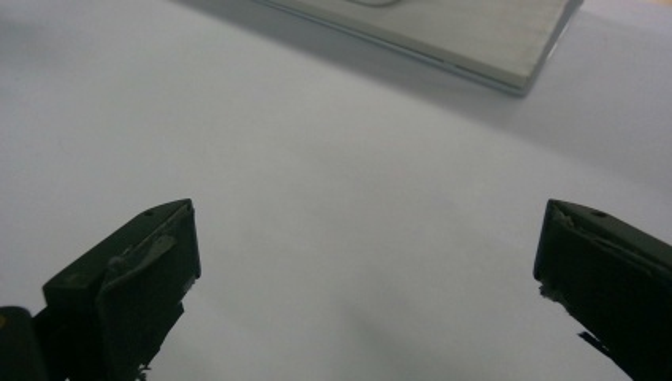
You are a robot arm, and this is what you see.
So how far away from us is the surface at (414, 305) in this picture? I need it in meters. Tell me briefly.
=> The camera is 0.161 m from the surface at (414, 305).
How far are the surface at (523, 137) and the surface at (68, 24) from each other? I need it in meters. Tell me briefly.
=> Looks like 0.404 m.
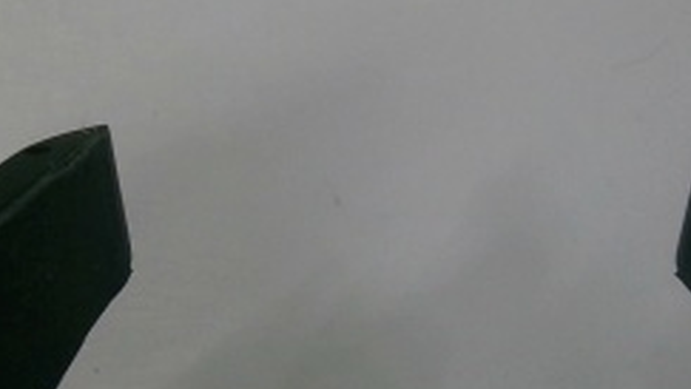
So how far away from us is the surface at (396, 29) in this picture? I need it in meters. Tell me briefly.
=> The camera is 0.185 m from the surface at (396, 29).
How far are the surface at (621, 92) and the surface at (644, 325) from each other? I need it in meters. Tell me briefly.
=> Looks like 0.070 m.
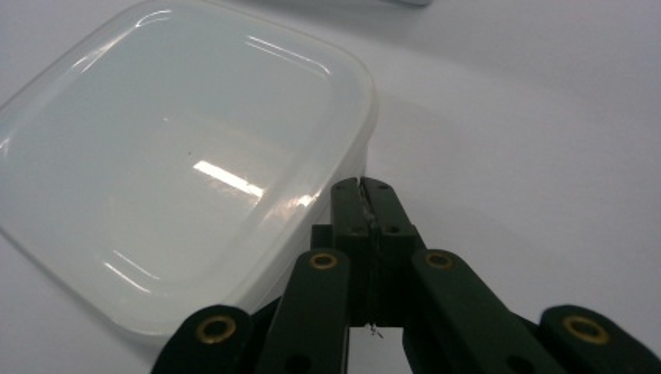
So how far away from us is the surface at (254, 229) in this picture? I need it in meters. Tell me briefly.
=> The camera is 0.165 m from the surface at (254, 229).
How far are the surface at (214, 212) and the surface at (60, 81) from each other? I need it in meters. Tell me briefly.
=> Looks like 0.152 m.
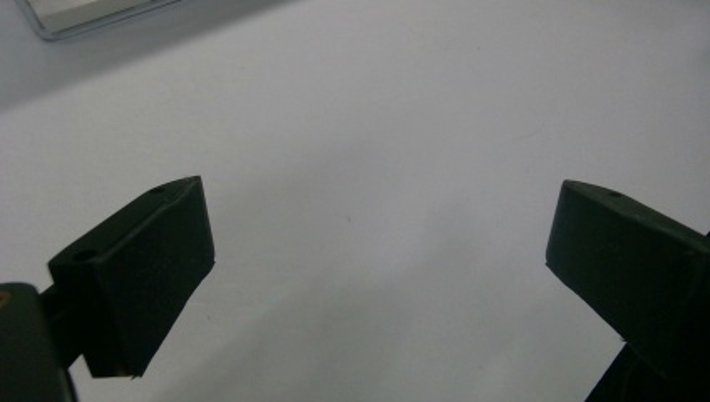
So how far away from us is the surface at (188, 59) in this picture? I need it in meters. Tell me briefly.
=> The camera is 0.208 m from the surface at (188, 59).
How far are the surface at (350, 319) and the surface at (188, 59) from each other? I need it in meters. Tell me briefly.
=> Looks like 0.174 m.
